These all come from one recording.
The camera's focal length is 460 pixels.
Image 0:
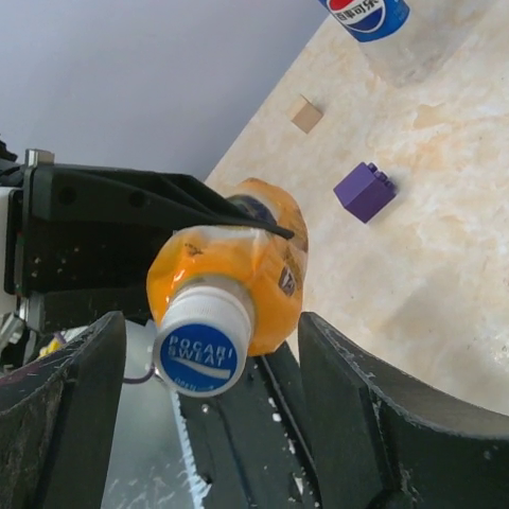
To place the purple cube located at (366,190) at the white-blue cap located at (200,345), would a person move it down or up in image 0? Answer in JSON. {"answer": "down"}
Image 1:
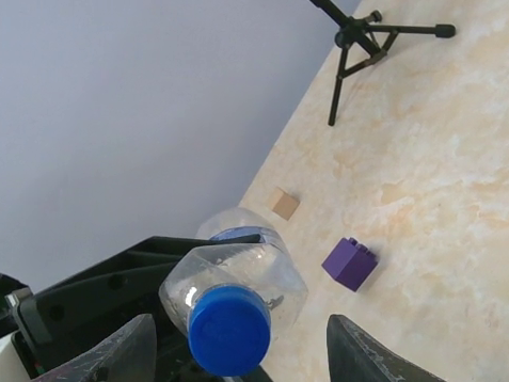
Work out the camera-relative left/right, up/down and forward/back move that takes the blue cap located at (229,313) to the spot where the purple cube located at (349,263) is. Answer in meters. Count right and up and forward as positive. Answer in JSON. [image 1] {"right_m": 0.102, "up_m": 0.015, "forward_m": 0.289}
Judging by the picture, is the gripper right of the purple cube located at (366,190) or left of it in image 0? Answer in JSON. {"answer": "left"}
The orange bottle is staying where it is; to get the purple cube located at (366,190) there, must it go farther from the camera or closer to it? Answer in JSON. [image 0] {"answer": "closer"}
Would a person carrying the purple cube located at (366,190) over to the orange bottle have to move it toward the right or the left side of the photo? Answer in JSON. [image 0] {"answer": "left"}
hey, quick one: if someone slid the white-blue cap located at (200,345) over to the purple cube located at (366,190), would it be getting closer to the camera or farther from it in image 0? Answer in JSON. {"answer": "farther"}
